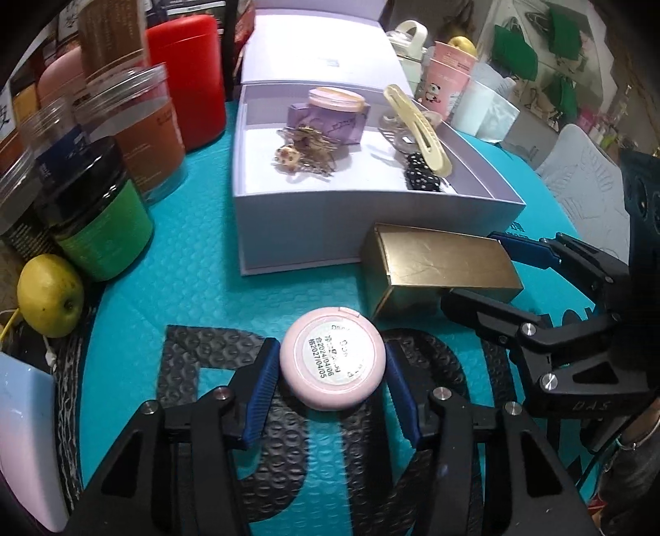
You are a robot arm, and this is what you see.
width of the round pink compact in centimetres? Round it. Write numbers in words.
Five centimetres

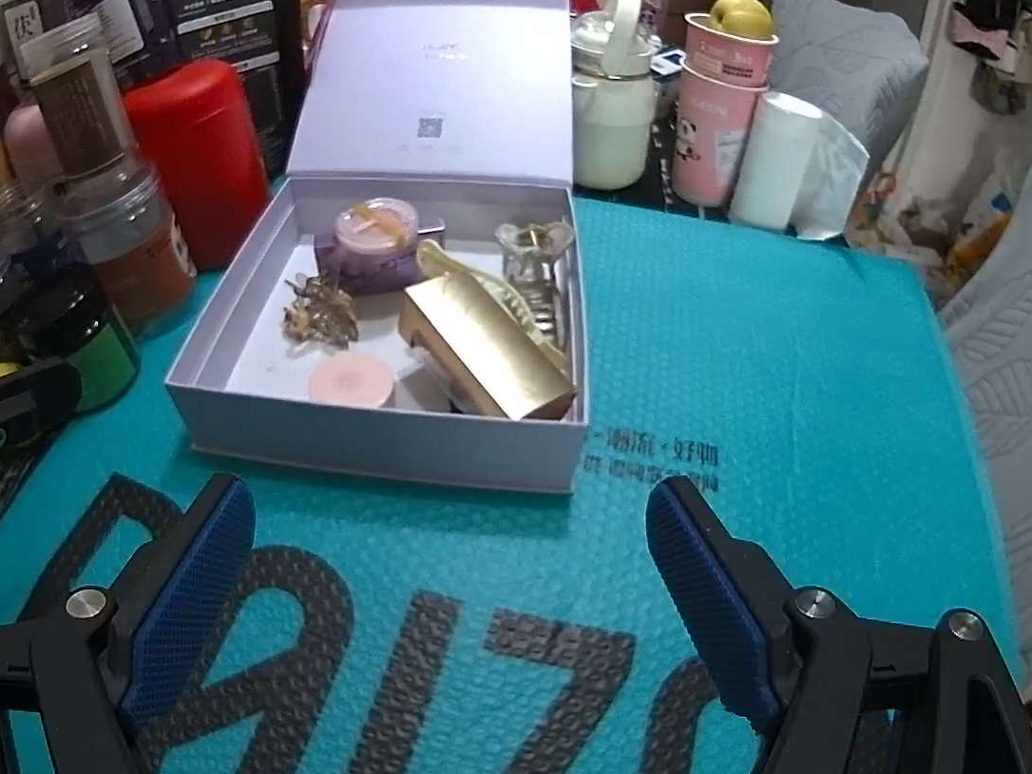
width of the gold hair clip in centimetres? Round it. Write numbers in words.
Five centimetres

